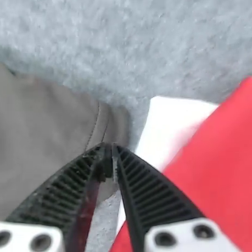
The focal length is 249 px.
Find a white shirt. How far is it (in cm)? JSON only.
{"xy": [174, 126], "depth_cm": 16.4}
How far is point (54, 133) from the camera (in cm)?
17.4
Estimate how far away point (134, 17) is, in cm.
15.0
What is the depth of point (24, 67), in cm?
15.8
